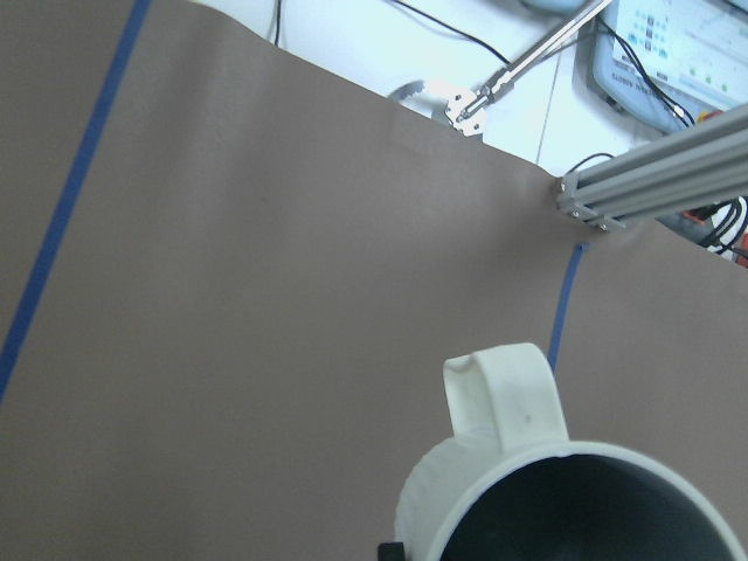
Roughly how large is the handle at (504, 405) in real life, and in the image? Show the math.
True span ≈ 2.9 cm
Opposite edges: (492, 349), (514, 450)
Span in the image = √((514 - 492)² + (450 - 349)²) = 103 px
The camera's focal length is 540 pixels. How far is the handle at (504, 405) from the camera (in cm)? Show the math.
Depth = focal length · true span / span in the image = 540 · 2.9 / 103 = 15.2 cm
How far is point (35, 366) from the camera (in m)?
0.34
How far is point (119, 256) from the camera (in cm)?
36.6
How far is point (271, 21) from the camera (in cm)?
52.5
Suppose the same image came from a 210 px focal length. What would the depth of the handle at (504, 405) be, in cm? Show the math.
Depth = focal length · true span / span in the image = 210 · 2.9 / 103 = 5.9 cm
